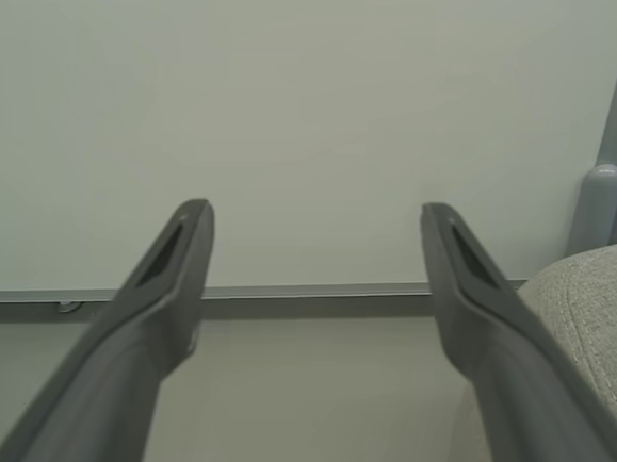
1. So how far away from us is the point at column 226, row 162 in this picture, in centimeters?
53.8 centimeters
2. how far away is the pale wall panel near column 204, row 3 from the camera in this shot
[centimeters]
43.9 centimeters
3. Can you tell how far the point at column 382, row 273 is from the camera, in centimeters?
62.4 centimeters
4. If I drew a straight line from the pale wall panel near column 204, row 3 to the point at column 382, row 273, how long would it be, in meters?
0.359 meters
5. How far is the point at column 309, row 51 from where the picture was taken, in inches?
18.3 inches
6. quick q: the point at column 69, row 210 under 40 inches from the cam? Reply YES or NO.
YES
